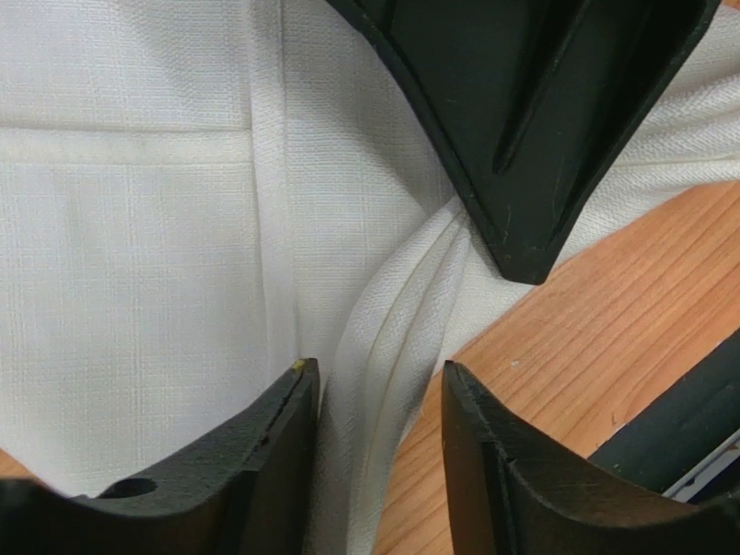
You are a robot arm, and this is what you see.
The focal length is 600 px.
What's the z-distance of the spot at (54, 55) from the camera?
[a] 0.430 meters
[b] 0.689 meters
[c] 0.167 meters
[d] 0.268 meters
c
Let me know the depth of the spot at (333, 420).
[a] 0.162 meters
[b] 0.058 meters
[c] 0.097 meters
a
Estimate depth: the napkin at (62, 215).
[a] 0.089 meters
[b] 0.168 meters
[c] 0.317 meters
b
